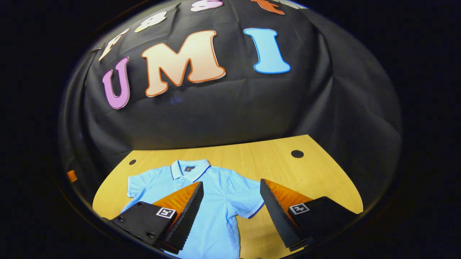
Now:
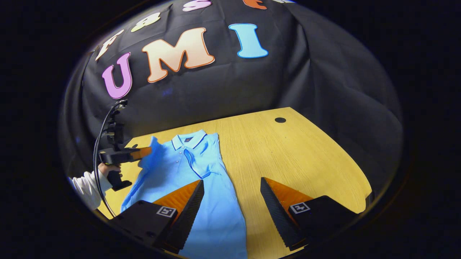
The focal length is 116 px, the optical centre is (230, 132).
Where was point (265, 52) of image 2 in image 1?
[288, 67]
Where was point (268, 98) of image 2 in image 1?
[285, 124]
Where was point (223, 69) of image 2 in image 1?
[235, 86]
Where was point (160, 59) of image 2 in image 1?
[160, 68]
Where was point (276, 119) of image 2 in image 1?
[292, 152]
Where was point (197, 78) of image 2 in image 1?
[203, 95]
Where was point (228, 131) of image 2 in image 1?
[236, 164]
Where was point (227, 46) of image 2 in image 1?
[241, 56]
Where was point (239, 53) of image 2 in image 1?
[256, 66]
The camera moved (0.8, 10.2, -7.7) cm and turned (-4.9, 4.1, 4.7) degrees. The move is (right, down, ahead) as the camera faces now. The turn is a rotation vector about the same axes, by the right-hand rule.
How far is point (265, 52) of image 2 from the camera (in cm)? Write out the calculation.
Same point in image 1: (288, 67)
Lens distortion: too large to triangulate
Depth by eye ≈ 44.3 cm
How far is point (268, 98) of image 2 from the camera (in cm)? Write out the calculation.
Same point in image 1: (285, 124)
Lens distortion: too large to triangulate
Depth by eye ≈ 58.6 cm
